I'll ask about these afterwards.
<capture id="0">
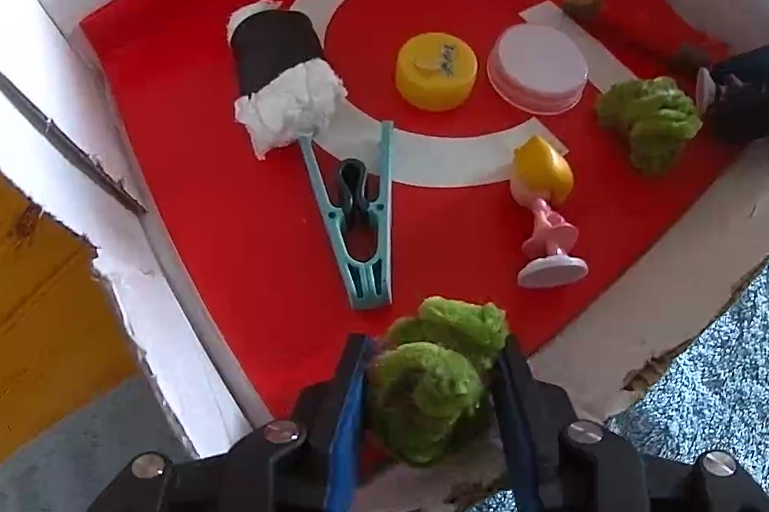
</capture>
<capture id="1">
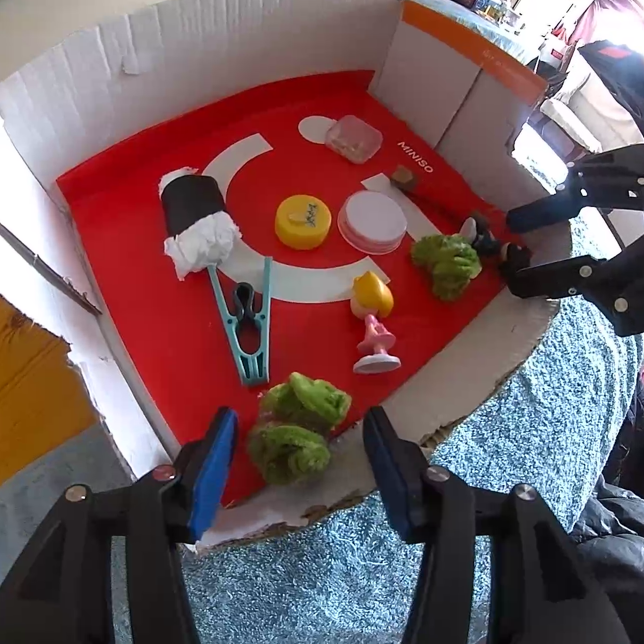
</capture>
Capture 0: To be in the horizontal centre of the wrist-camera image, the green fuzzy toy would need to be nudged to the left.
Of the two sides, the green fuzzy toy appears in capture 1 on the right.
